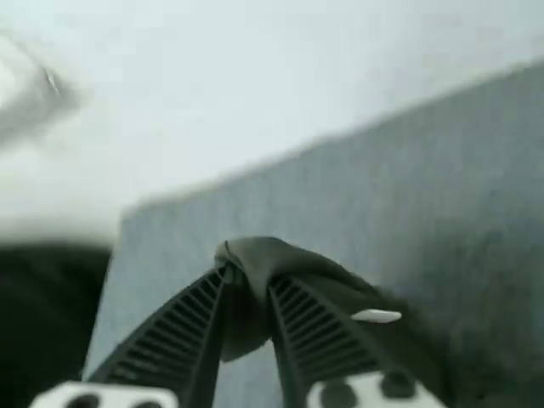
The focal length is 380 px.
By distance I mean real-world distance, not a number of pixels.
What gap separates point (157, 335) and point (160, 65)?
406 mm

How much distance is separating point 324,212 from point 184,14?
272 mm

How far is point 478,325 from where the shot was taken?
0.341 meters

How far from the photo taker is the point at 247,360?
1.389 feet

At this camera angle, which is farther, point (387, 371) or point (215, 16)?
point (215, 16)

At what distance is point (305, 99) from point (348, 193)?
0.436 feet

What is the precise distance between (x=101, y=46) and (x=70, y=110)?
0.105 metres

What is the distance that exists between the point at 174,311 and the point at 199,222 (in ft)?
1.599

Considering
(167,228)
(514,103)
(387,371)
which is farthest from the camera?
(167,228)

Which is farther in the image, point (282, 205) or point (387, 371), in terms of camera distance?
point (282, 205)

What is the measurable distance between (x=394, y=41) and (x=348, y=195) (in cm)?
18.4

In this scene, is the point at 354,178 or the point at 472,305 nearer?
the point at 472,305

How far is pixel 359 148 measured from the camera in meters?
0.518

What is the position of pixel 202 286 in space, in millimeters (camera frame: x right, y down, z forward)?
(-21, 25, 116)

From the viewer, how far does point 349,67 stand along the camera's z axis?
46.2cm

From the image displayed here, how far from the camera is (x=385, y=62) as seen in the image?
0.461m

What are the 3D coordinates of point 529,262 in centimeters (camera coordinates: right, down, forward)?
(23.6, 5.2, 34.9)

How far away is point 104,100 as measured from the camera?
1.540ft

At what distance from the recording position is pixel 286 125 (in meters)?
0.527

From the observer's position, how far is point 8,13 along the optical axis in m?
0.378

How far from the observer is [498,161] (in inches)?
16.39

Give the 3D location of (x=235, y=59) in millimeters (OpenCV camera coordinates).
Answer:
(-40, -166, 441)

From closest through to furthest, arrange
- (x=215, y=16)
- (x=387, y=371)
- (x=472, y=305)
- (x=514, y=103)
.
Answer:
(x=387, y=371), (x=472, y=305), (x=215, y=16), (x=514, y=103)
